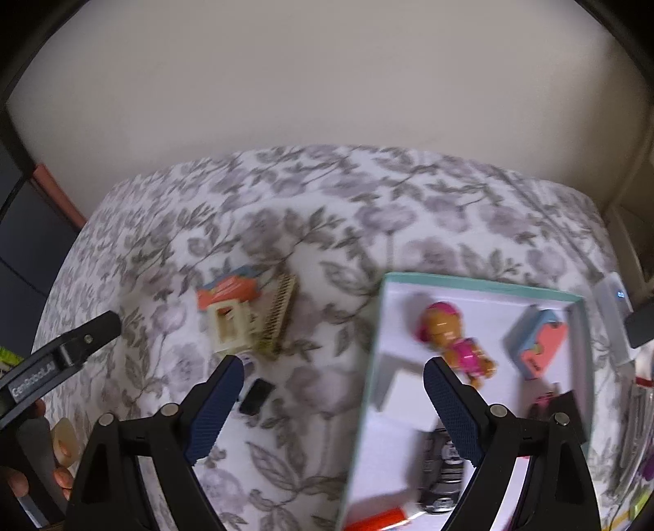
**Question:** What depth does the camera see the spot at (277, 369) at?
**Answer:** 219 mm.

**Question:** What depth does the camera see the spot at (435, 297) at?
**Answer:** 223 mm.

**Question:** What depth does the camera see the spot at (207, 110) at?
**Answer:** 351 mm.

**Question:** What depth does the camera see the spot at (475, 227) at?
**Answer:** 257 mm.

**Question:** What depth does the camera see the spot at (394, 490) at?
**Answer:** 151 mm.

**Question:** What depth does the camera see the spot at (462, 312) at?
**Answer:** 212 mm.

